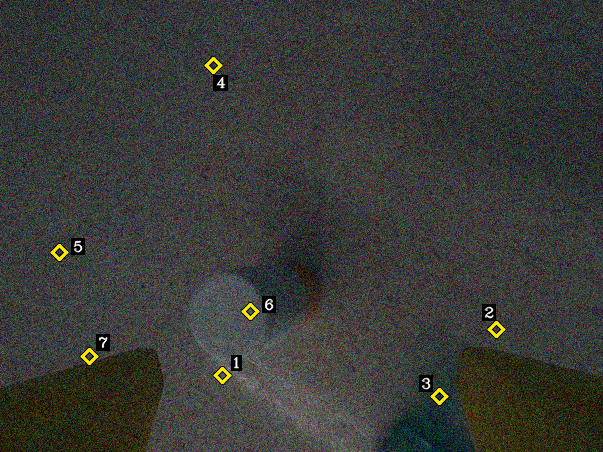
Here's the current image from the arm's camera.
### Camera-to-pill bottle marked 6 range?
About 0.164 meters.

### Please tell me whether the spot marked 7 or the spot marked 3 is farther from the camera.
The spot marked 7.

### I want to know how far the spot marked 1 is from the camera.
About 0.259 meters.

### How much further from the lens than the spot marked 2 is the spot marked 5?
About 0.108 meters.

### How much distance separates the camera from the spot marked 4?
About 0.272 meters.

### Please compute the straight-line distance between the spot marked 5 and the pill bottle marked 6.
About 0.238 meters.

